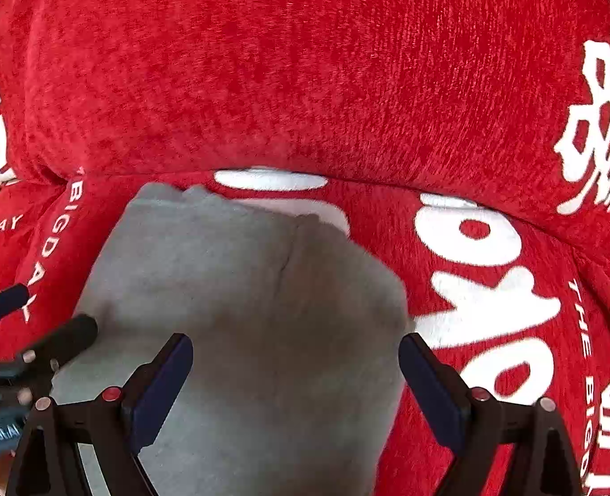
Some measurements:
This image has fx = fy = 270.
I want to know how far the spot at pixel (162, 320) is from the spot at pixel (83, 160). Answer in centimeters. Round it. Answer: 22 centimeters
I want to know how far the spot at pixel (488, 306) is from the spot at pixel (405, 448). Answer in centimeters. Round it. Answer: 13 centimeters
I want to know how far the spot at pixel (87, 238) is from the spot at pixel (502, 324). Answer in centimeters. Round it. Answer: 39 centimeters
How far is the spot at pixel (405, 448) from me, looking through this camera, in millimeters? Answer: 130 millimeters
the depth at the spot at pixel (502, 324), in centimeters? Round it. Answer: 17 centimeters
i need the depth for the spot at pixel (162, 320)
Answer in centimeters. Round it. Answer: 15 centimeters
